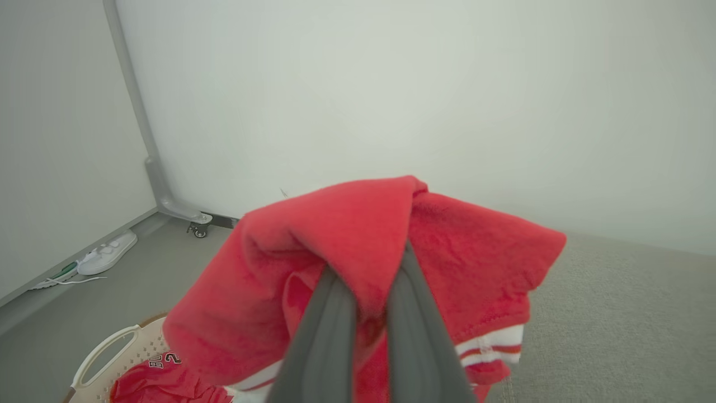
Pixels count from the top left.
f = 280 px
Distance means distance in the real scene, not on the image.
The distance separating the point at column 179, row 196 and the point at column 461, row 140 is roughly 89cm.
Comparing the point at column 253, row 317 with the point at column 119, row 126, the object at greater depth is the point at column 119, row 126.
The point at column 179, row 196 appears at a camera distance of 92cm.
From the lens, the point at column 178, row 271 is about 76cm away.
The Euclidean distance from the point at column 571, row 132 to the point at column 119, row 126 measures 110cm.
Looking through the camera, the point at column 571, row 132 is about 54cm away.
